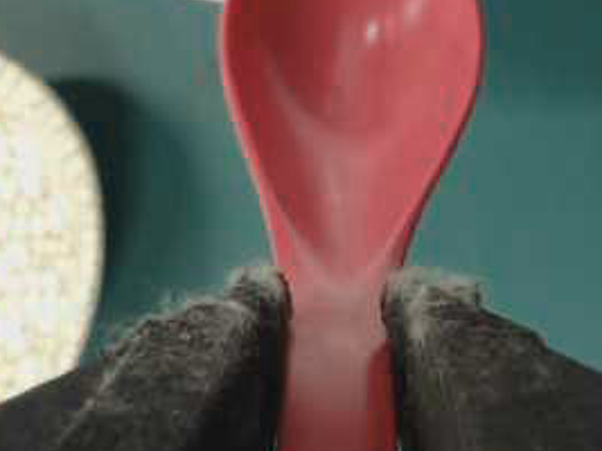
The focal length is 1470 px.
The depth of the spot at pixel (231, 129) is 32.0cm.
Looking through the camera, the spot at pixel (149, 64) is about 32.2cm away.
Between the spot at pixel (50, 325) and the spot at pixel (364, 411), the object deeper in the scene is the spot at pixel (50, 325).
The distance from the camera to the spot at pixel (30, 100) comes out to 29.8cm.
In the real scene, the spot at pixel (140, 46) and the spot at pixel (30, 100) are separated by 3.4cm, point to point.
The range from the camera to the spot at pixel (140, 46) is 32.2cm.
The spot at pixel (210, 213) lies at roughly 32.1cm from the camera.
